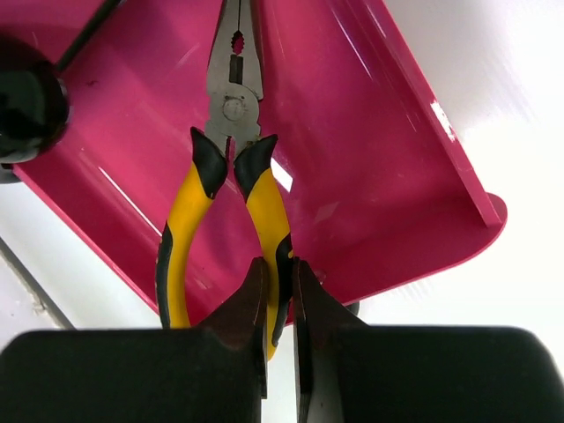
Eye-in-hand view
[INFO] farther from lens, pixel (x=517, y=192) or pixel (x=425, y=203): Pixel (x=517, y=192)
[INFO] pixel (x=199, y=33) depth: 14.9 cm
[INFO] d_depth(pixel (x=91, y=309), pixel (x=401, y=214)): 19.1 cm
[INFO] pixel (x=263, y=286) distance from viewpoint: 11.0 cm
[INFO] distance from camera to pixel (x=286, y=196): 17.6 cm
